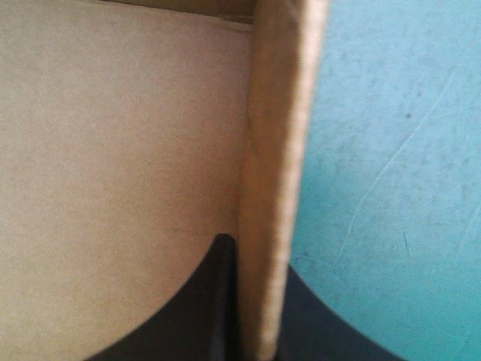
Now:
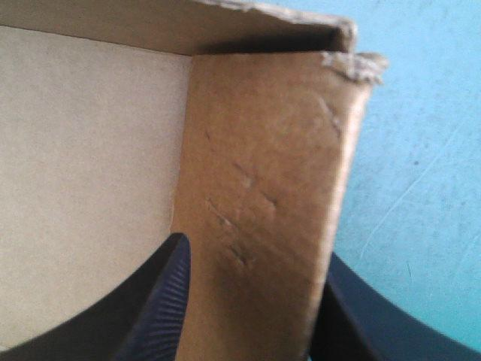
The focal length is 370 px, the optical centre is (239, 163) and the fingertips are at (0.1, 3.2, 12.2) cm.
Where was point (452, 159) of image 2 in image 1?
[450, 109]
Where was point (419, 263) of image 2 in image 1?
[418, 235]
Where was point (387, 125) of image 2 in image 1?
[371, 72]
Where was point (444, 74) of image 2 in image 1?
[436, 4]
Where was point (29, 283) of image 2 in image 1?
out of view
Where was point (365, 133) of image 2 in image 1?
[346, 84]
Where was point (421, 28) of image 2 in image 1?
out of view
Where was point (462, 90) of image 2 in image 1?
[458, 24]
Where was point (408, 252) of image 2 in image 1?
[404, 222]
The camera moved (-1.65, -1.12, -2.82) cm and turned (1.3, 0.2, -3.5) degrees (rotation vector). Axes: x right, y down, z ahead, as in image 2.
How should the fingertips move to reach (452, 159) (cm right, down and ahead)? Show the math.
In image 1: (450, 109)
Lens distortion: small
Corrected for the turn = (450, 109) rotated by (-1.3, -0.2, 3.5) degrees = (450, 131)
Disparity in y = 131 - 159 = -28 px
Pixels from centre = 131 - 163 = -32 px
Depth = (focal length * move down - pixels from centre * move ahead) / disparity = (370 * (-1.12) - (-32) * (-2.82)) / (-28) = (-414.4 - 90.24) / (-28) = -504.64 / (-28) = 18.0 cm
Right of the camera ~ 10.2 cm
Down from the camera ~ -0.2 cm
From the fingertips = (right, down, depth) - fingertips = (10.2, -0.2, 18.0) - (0.1, 3.2, 12.2) = (10.1, -3.4, 5.8) cm
Between the fingers? no
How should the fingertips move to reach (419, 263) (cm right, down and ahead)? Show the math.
In image 1: (418, 235)
Lens distortion: small
Corrected for the turn = (418, 235) rotated by (-1.3, -0.2, 3.5) degrees = (412, 254)
Disparity in y = 254 - 263 = -9 px, too small to triangulate
Depth ~ 18.7 cm
Right of the camera = (x - centre x) * depth / focal length = (419 - 239) * 18.7 / 370 = 9.1 cm
Down from the camera = (y - centre y) * depth / focal length = (263 - 163) * 18.7 / 370 = 5.1 cm
From the fingertips = (right, down, depth) - fingertips = (9.1, 5.1, 18.7) - (0.1, 3.2, 12.2) = (9.0, 1.9, 6.5) cm
Between the fingers? no
